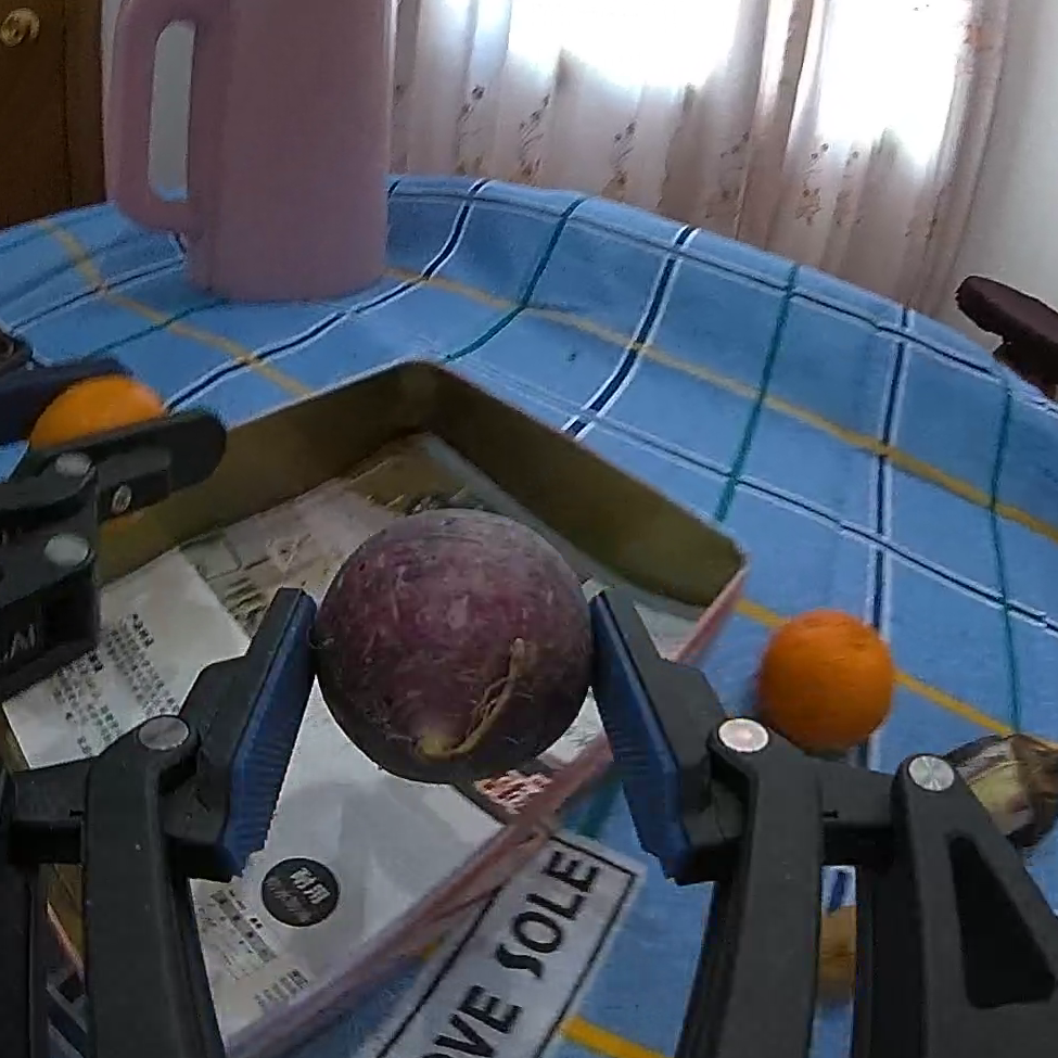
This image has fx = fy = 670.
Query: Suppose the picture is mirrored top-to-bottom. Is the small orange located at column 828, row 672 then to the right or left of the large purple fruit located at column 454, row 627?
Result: right
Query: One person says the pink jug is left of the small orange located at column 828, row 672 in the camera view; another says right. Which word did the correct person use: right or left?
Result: left
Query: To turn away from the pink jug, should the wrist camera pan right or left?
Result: right
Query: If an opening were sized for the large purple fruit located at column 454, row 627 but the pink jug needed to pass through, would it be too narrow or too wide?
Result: too narrow
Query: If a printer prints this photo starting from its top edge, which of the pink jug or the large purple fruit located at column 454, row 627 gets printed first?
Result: the pink jug
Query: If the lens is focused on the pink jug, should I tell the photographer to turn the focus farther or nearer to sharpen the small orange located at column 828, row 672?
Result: nearer
